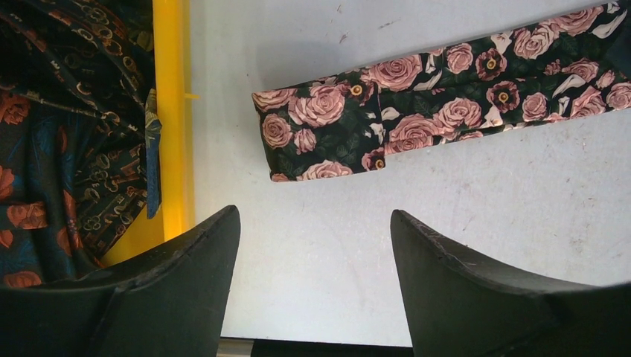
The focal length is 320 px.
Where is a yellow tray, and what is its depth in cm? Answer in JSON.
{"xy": [152, 232], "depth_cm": 24.6}
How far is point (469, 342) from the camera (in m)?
0.073
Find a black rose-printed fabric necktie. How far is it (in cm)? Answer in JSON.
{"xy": [537, 74], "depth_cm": 23.3}
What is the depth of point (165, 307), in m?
0.079
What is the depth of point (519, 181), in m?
0.254
